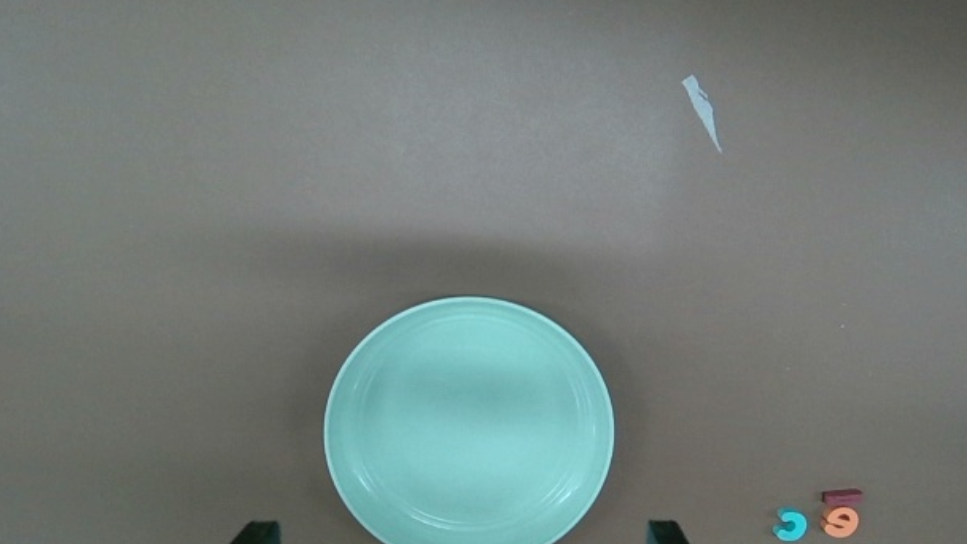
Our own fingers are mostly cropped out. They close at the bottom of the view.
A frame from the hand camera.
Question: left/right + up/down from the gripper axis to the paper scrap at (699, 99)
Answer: 0.140 metres to the right, 0.175 metres up

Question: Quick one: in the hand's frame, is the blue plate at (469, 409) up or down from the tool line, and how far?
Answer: 0.039 metres down

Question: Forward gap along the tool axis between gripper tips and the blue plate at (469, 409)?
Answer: 0.274 metres

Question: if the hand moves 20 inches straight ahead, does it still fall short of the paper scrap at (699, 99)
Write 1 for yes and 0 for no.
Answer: 0

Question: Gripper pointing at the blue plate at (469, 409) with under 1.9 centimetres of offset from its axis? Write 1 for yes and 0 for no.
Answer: 0

